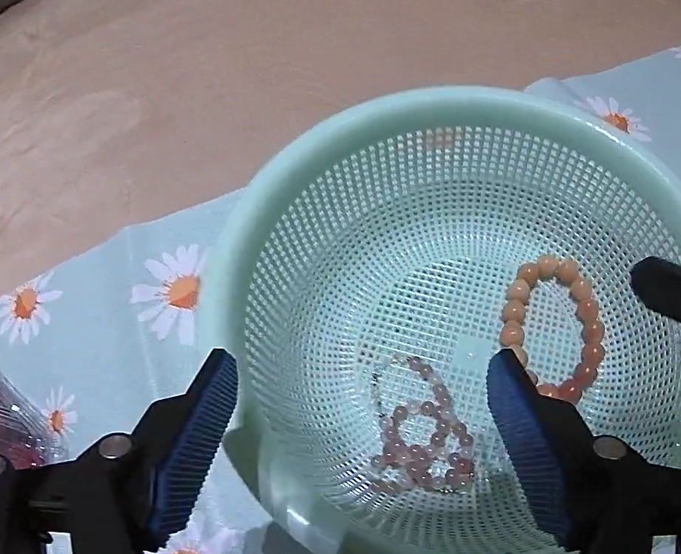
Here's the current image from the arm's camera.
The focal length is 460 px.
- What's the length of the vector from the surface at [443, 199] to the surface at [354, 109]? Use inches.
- About 2.8 in.
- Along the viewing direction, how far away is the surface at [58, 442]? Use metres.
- Estimated at 0.212 m.
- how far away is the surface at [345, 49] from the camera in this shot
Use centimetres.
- The camera is 35.4 cm from the surface at [345, 49].
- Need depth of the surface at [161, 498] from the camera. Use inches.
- I'd estimate 2.8 in.
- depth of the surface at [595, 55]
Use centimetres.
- Somewhere near 31.5 cm.
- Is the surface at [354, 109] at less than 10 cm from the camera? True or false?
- False.
